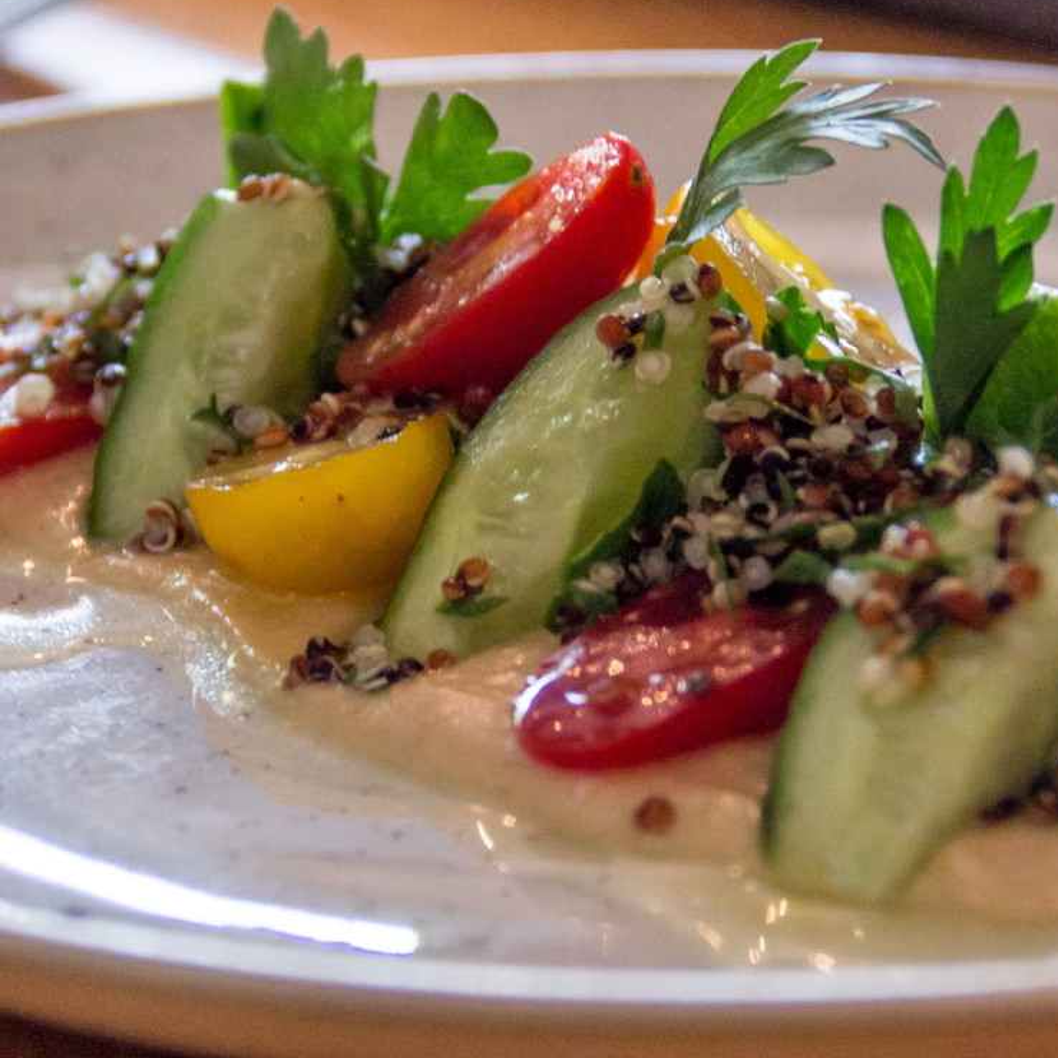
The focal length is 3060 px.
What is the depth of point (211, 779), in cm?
27.6
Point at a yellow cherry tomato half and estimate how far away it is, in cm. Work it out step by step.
Location: (776, 271)
Edges: (663, 215), (915, 357)
Apparent span = √((915 − 663)² + (357 − 215)²) = 289 px
True span ≈ 3.0 cm
Depth = focal length × true span ÷ apparent span = 3060 × 3.0 ÷ 289 = 31.8 cm
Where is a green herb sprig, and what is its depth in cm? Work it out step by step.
Location: (971, 273)
Edges: (933, 435), (1004, 112)
Apparent span = √((1004 − 933)² + (435 − 112)²) = 331 px
True span ≈ 3.0 cm
Depth = focal length × true span ÷ apparent span = 3060 × 3.0 ÷ 331 = 27.7 cm
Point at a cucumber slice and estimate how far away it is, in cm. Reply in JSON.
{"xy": [944, 727], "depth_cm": 25.0}
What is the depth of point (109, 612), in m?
0.305
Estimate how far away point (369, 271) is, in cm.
32.8
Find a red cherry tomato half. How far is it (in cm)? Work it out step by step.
Location: (512, 277)
Edges: (367, 389), (648, 169)
Apparent span = √((648 − 367)² + (389 − 169)²) = 357 px
True span ≈ 3.6 cm
Depth = focal length × true span ÷ apparent span = 3060 × 3.6 ÷ 357 = 30.9 cm
